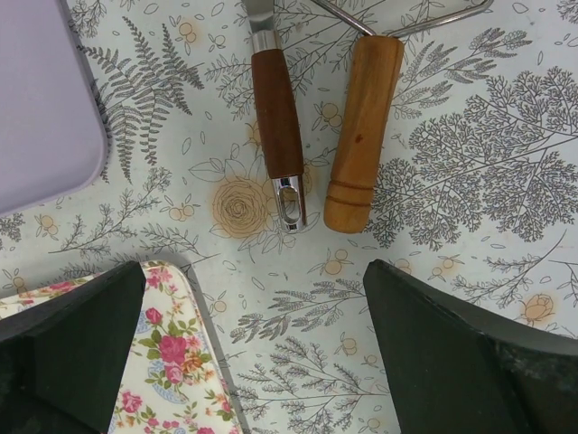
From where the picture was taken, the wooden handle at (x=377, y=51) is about 22 cm away.
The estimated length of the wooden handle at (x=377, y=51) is 11 cm.
